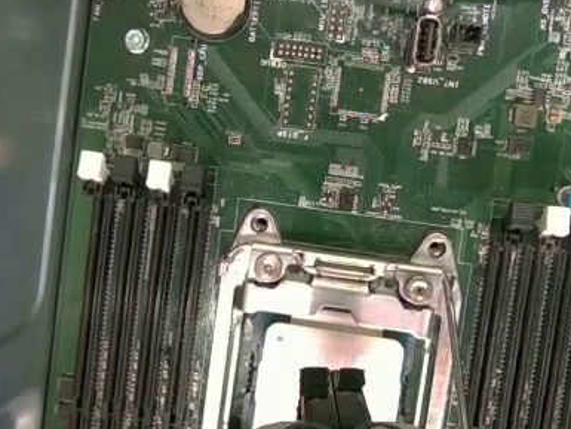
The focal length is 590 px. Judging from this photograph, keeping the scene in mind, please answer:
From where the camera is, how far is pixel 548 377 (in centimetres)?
18.5

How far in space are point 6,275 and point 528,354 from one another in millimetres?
156

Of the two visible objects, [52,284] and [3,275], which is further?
[52,284]

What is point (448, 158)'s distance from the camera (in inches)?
7.14

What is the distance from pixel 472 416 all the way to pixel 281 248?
80 millimetres

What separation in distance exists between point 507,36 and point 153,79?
0.366 ft

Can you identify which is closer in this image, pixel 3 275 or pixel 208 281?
pixel 3 275

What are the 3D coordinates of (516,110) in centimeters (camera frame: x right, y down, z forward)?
(7.1, -3.2, 17.6)

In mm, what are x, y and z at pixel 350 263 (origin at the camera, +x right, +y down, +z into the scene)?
(20, 15, 182)

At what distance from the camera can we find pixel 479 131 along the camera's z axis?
0.590 ft

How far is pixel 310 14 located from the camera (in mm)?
179

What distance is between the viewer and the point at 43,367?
0.198 meters

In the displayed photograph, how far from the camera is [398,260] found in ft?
0.602

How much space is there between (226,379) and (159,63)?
0.103m

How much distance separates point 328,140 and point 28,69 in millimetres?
88

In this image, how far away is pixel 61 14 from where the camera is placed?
0.171 m

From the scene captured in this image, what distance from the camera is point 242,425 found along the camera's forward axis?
0.635 ft

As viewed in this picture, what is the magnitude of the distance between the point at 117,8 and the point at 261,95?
54mm

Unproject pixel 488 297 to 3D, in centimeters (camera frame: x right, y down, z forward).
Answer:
(6.3, 2.6, 18.3)

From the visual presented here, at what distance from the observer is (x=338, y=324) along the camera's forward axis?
183mm

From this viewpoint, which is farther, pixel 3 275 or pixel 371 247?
pixel 371 247
